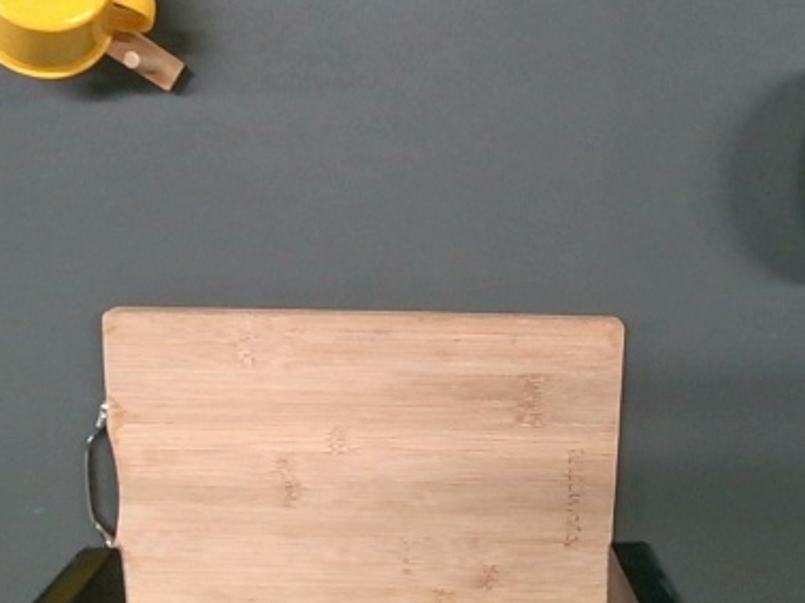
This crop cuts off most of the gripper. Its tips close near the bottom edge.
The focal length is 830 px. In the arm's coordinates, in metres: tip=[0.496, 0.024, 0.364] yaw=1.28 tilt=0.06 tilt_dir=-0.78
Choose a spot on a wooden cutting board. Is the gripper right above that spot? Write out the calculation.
Wooden cutting board: at (365, 478)
Where the gripper would land: (421, 304)
Gap right in the picture ≈ -0.038 m
Gap up in the picture ≈ -0.113 m
Picture right, in the arm's axes = (cos(yaw), sin(yaw)) = (cos(1.28), sin(1.28)) = (0.287, 0.958)
Picture up, in the arm's axes = (-sin(yaw), cos(yaw)) = (-0.958, 0.287)
Move = gap right · picture right + gap up · picture up = -0.038 · (0.287, 0.958) + (-0.113) · (-0.958, 0.287) = (0.097, -0.069) m
Target = tip + move = (0.496, 0.024) + (0.097, -0.069) = (0.593, -0.045) m
Length of the move = √(0.097² + (-0.069)²) = 0.119 m
Lined up (within 0.02 m)? 0.119 ≥ 0.02, so no
